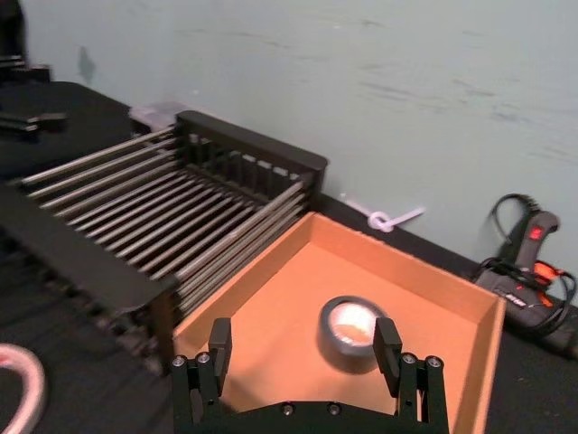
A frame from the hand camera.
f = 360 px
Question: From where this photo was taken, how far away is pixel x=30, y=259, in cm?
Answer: 33.3 cm.

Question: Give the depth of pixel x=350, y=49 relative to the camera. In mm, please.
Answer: 395 mm.

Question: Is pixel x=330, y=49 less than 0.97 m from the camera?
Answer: Yes.

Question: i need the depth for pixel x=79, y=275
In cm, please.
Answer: 22.1 cm.

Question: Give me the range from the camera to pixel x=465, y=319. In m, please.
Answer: 0.338 m.

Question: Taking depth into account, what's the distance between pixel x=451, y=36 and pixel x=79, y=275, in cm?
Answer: 36.6 cm.

